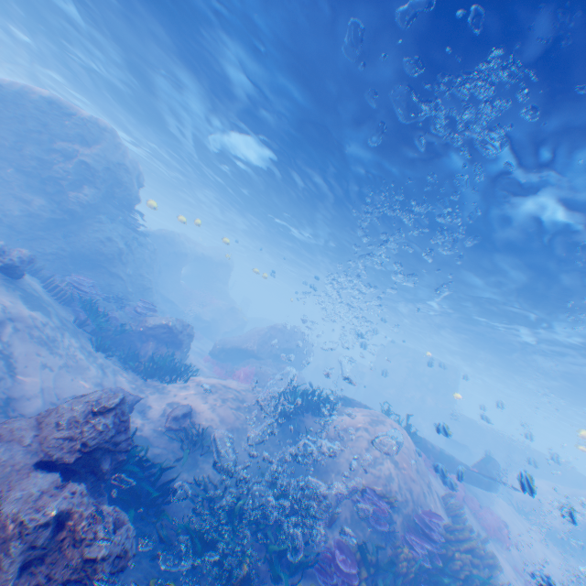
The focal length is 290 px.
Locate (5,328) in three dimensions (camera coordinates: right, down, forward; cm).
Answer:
(-768, 94, 784)

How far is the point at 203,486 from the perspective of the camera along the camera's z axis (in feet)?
25.8

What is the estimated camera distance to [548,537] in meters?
19.3

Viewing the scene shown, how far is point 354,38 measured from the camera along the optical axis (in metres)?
7.95

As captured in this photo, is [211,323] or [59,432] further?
[211,323]

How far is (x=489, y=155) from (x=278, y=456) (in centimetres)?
1202

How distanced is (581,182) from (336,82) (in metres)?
7.86

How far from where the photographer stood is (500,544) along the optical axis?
48.7 ft

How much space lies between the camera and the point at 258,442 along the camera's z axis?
10430 millimetres

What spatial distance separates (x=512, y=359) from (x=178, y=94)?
33.0 m

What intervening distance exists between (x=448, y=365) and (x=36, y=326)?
39.2m

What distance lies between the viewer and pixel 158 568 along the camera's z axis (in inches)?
214

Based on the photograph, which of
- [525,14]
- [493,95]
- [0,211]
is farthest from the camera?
[0,211]

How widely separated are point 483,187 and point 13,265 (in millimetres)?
15932

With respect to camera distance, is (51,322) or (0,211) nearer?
(51,322)

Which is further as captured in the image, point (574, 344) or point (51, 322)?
point (574, 344)

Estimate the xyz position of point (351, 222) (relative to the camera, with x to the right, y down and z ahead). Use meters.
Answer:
(3.59, -4.39, 18.11)

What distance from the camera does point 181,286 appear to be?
31531 millimetres

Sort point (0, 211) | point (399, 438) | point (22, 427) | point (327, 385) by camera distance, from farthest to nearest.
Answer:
point (327, 385) > point (0, 211) > point (399, 438) > point (22, 427)

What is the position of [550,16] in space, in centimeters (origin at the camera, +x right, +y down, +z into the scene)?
(499, -537, 568)

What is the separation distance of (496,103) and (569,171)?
3.00m

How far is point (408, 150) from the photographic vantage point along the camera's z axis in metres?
10.6

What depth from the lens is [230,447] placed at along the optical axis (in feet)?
31.8
